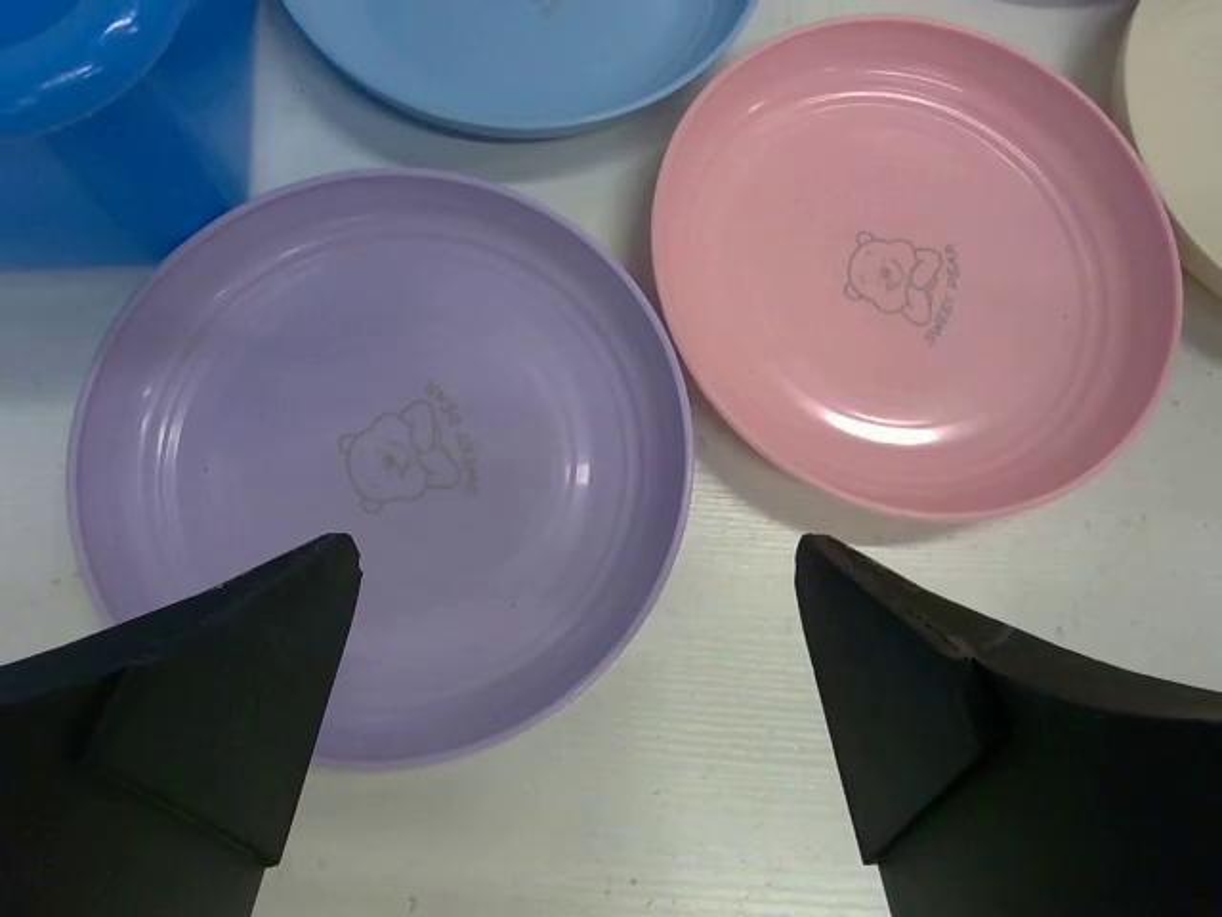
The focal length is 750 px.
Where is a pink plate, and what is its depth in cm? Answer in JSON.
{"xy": [919, 268], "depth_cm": 29.7}
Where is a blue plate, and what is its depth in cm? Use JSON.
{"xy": [516, 58], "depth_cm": 30.0}
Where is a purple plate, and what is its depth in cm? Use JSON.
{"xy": [382, 459], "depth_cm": 26.3}
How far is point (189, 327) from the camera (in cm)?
26.5
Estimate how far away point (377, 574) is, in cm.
25.5
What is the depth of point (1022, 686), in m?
0.074
